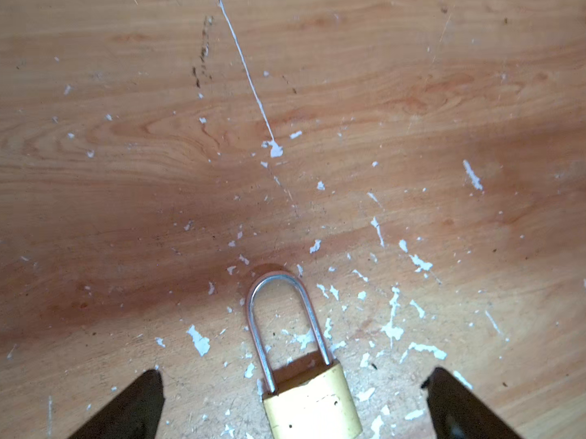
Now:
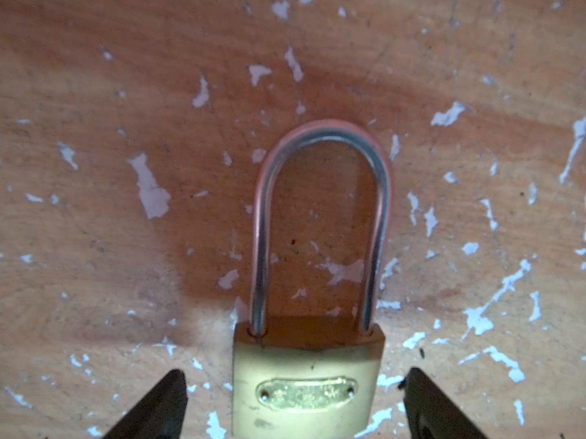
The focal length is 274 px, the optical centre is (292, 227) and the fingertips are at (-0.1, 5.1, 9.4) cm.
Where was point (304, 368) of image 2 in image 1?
[304, 399]
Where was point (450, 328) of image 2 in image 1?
[380, 343]
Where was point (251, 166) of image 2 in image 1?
[241, 307]
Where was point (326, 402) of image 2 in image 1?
[325, 416]
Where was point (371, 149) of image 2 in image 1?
[287, 276]
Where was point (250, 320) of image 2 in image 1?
[268, 388]
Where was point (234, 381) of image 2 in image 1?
[273, 433]
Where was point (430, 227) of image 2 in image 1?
[336, 295]
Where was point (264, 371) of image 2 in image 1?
[285, 411]
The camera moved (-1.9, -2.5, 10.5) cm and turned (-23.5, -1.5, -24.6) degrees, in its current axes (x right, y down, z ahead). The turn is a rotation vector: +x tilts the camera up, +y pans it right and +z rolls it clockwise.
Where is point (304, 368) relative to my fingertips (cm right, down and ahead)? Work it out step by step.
In image 1: (304, 399)
Lens distortion: small
Without the rotation = (304, 399) rotated by (23.5, 1.5, 24.6) degrees = (268, 264)
Shift in y = 264 - 368 = -104 px
Pixels from centre = 264 - 227 = 37 px
Depth = (focal length * move down - pixels from centre * move ahead) / shift = (274 * (-2.5) - 37 * 10.5) / (-104) = (-685 - 388.5) / (-104) = -1073.5 / (-104) = 10.3 cm
Right of the camera: about 0.5 cm
Down from the camera: about 5.0 cm
From the fingertips = (right, down, depth) - fingertips = (0.5, 5.0, 10.3) - (-0.1, 5.1, 9.4) = (0.6, -0.1, 0.9) cm
Between the fingers? maybe
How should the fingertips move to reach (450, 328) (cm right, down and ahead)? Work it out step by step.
In image 1: (380, 343)
Lens distortion: small
Without the rotation = (380, 343) rotated by (23.5, 1.5, 24.6) degrees = (350, 252)
Shift in x = 350 - 450 = -100 px
Pixels from centre = 350 - 292 = 58 px
Depth = (focal length * move right - pixels from centre * move ahead) / shift = (274 * (-1.9) - 58 * 10.5) / (-100) = (-520.6 - 609) / (-100) = -1129.6 / (-100) = 11.3 cm
Right of the camera: about 6.5 cm
Down from the camera: about 3.9 cm
From the fingertips = (right, down, depth) - fingertips = (6.5, 3.9, 11.3) - (-0.1, 5.1, 9.4) = (6.6, -1.2, 1.9) cm
Between the fingers? no
